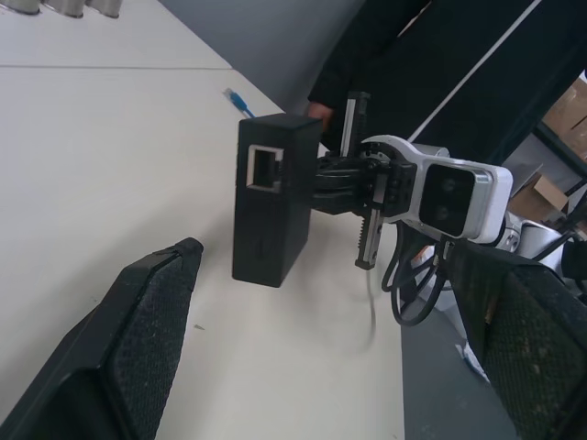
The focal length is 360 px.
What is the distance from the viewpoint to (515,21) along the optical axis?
0.670 metres

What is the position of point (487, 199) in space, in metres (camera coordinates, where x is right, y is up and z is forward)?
(0.103, 0.012, 0.191)

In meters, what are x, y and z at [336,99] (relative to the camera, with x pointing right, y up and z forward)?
(0.094, 0.271, 0.800)

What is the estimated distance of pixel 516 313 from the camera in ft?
0.233

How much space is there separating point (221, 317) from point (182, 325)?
14.0 centimetres

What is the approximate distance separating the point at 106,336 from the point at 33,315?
0.424 feet

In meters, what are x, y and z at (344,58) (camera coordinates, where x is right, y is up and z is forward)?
(0.110, 0.354, 0.779)

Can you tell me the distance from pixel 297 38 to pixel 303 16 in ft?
0.153

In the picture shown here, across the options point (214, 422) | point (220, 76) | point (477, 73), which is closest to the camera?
point (214, 422)

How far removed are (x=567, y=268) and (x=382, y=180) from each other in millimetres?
225

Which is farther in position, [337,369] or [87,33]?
[87,33]

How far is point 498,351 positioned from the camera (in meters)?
0.076

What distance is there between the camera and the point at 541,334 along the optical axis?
0.213ft

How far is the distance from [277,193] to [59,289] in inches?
4.66

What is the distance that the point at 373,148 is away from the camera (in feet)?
0.805

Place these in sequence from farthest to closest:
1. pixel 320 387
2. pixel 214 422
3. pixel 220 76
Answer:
pixel 220 76
pixel 320 387
pixel 214 422

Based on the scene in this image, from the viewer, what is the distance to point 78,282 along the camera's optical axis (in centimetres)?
17.9

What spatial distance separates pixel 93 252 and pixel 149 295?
14.9cm

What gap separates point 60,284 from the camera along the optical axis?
172mm

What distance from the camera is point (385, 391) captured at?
271 millimetres

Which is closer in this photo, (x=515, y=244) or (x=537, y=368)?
(x=537, y=368)

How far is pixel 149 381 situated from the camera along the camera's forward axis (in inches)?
2.70

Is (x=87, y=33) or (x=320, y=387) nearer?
(x=320, y=387)
